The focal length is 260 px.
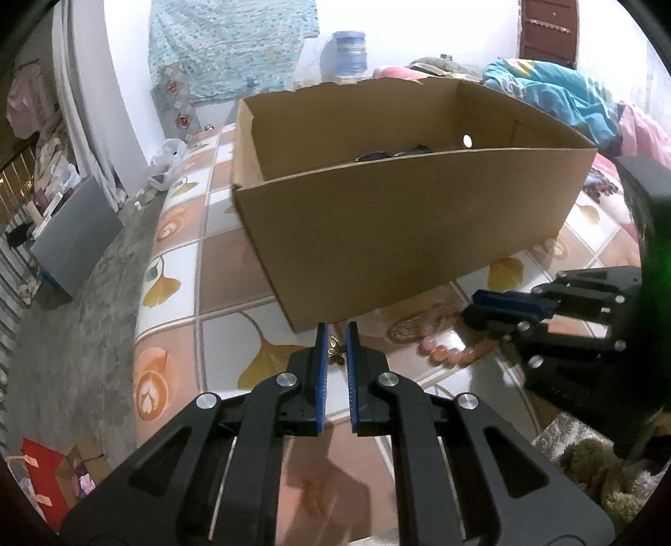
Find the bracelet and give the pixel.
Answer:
(445, 355)

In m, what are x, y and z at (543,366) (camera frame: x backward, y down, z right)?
(-0.085, 0.046, 0.096)

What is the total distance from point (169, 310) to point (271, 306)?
95 millimetres

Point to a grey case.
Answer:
(76, 235)

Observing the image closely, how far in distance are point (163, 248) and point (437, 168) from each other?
272 mm

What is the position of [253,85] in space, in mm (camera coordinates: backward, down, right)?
(-1592, -1433, -666)

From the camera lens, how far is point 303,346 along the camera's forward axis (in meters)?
0.16

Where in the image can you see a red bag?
(42,475)

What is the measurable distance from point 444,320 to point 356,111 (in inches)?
9.84

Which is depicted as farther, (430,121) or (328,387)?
(430,121)

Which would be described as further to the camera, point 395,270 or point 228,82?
point 228,82

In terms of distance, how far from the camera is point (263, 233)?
10.0 cm

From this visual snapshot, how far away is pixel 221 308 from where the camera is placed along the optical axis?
7.23 inches

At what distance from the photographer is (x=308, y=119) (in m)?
0.26

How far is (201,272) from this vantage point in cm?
21.0

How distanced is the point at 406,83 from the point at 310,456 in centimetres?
37.6

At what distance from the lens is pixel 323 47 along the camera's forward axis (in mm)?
1495

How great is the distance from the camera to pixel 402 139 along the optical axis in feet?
1.03

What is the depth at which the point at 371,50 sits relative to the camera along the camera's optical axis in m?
1.53

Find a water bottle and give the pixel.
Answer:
(350, 53)

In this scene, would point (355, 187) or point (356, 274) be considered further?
point (356, 274)

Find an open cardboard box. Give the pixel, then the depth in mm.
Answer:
[399, 219], 114 mm

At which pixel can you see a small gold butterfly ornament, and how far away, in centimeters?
(336, 355), 15.8 centimeters
